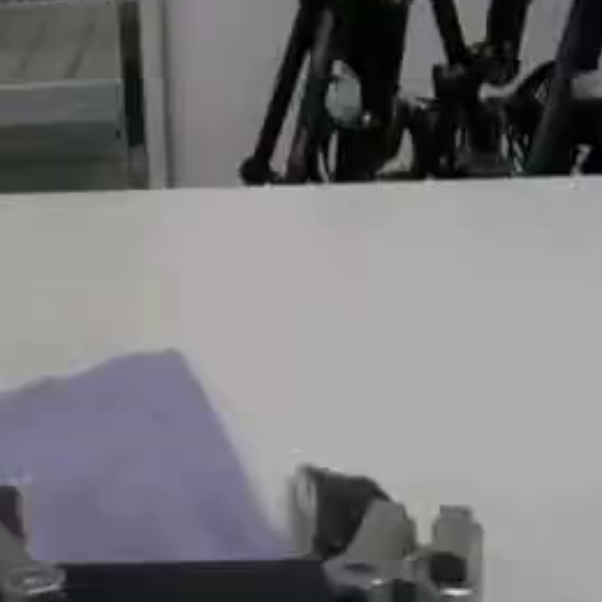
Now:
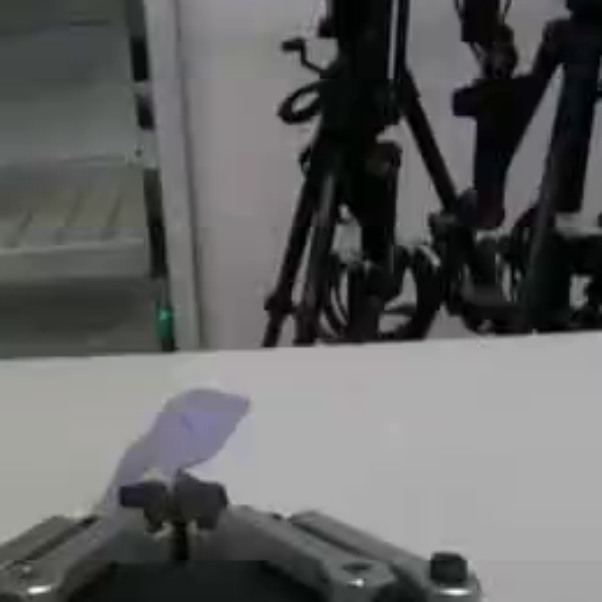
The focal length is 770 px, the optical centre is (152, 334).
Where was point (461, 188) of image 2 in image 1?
[471, 38]
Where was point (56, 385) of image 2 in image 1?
[13, 224]
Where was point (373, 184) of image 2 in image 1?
[381, 19]
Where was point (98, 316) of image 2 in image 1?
[59, 178]
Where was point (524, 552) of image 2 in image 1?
out of view
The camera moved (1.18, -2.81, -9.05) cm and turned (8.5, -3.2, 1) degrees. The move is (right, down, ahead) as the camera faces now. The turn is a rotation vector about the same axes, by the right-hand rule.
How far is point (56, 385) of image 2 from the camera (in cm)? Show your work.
Same point in image 1: (13, 224)
Lens distortion: small
Without the rotation = (13, 224) rotated by (-8.5, 3.2, -1) degrees = (57, 341)
Disparity in y = 341 - 385 = -44 px
Pixels from centre = 341 - 334 = 7 px
Depth = (focal length * move down - pixels from centre * move ahead) / disparity = (770 * (-2.81) - 7 * (-9.05)) / (-44) = (-2163.7 - (-63.35)) / (-44) = -2100.35 / (-44) = 47.7 cm
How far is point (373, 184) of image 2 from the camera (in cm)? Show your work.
Same point in image 1: (381, 19)
Lens distortion: small
Without the rotation = (381, 19) rotated by (-8.5, 3.2, -1) degrees = (412, 137)
Disparity in y = 137 - 184 = -47 px
Pixels from centre = 137 - 334 = -197 px
Depth = (focal length * move down - pixels from centre * move ahead) / disparity = (770 * (-2.81) - (-197) * (-9.05)) / (-47) = (-2163.7 - 1782.85) / (-47) = -3946.55 / (-47) = 84.0 cm
